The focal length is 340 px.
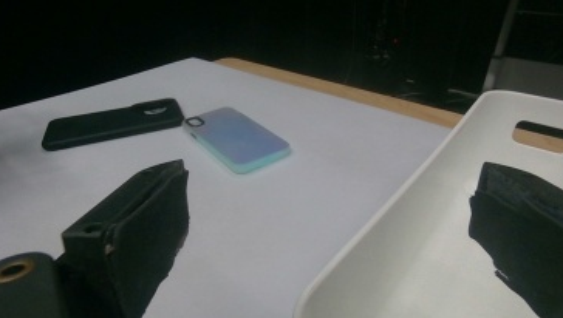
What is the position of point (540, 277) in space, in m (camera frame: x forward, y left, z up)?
(0.071, -0.057, -0.026)

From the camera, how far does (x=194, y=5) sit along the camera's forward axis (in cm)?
138.4

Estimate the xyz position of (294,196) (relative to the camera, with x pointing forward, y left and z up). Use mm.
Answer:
(315, -13, -35)

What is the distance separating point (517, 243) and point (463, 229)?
215 mm

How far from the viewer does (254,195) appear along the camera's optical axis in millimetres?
319

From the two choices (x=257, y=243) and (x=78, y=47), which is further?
(x=78, y=47)

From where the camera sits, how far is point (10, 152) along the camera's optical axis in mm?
401

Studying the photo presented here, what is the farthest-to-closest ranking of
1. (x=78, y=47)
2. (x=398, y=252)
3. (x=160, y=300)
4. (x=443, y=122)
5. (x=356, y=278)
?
(x=78, y=47)
(x=443, y=122)
(x=160, y=300)
(x=398, y=252)
(x=356, y=278)

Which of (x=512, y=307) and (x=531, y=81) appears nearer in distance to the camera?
(x=512, y=307)

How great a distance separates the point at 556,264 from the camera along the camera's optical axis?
0.218 feet

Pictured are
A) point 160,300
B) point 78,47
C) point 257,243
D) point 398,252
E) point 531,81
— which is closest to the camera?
point 398,252

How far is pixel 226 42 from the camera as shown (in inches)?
62.68

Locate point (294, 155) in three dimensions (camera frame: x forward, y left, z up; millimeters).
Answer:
(377, -15, 4)

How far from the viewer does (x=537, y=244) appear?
0.071 m

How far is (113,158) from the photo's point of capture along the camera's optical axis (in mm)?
385

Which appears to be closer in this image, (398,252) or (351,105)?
(398,252)

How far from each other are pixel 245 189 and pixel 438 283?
0.185 m

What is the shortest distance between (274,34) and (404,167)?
146.6 cm

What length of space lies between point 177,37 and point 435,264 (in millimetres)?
1362

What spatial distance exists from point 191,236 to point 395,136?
0.265 m

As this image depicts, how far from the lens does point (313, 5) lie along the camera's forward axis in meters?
1.549

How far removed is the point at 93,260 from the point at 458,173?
26.9 cm

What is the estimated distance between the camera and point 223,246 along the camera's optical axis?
26.7cm
